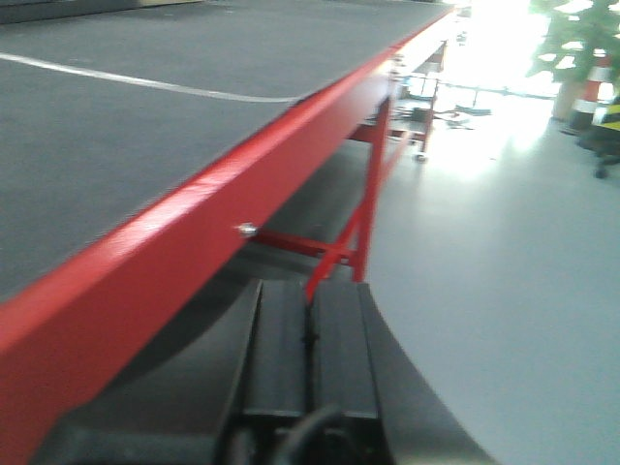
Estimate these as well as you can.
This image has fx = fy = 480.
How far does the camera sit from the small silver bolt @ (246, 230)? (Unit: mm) The depth is 497 mm.
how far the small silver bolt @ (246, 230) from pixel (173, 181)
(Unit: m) Looks like 0.096 m.
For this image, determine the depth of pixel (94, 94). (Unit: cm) Maybe 69.8 cm.
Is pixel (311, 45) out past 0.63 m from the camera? yep
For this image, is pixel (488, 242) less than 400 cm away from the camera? yep
